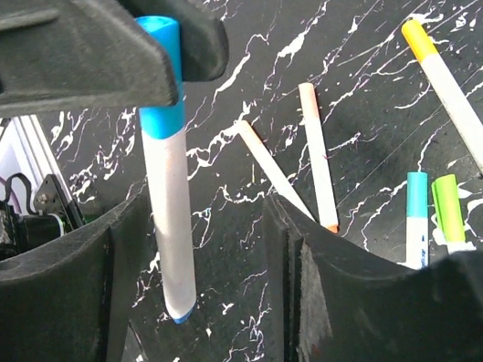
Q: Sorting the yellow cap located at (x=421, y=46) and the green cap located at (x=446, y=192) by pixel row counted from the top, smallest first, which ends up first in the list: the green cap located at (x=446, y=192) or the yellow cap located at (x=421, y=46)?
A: The yellow cap.
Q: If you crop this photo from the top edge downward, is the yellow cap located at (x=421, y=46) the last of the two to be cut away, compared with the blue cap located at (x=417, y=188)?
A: No.
